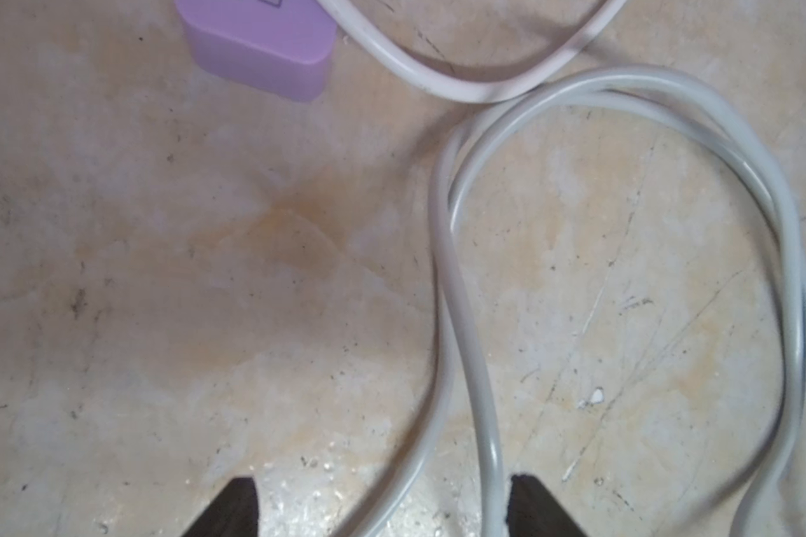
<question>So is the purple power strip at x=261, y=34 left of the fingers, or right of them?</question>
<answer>The answer is left.</answer>
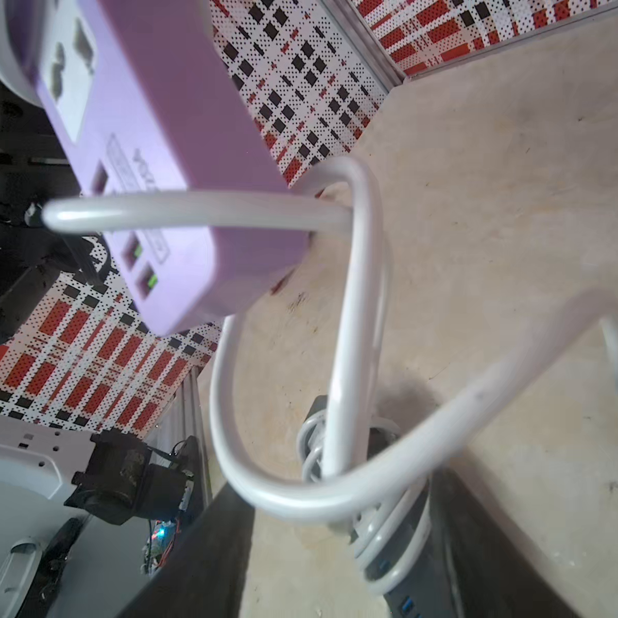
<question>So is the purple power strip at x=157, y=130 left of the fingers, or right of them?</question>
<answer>The answer is left.</answer>
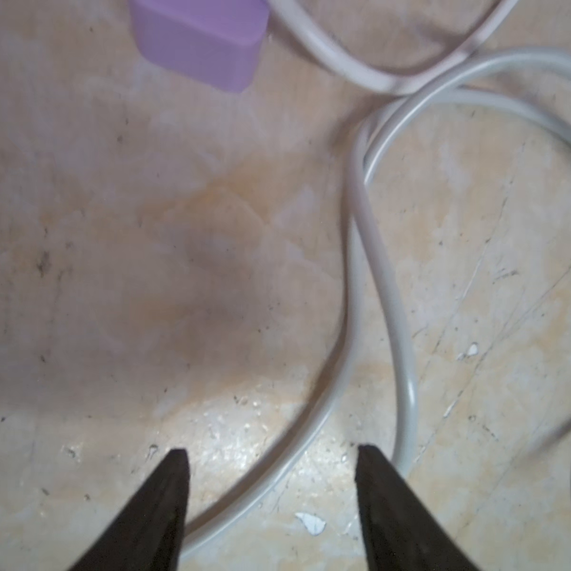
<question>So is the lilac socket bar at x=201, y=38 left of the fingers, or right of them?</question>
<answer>The answer is left.</answer>
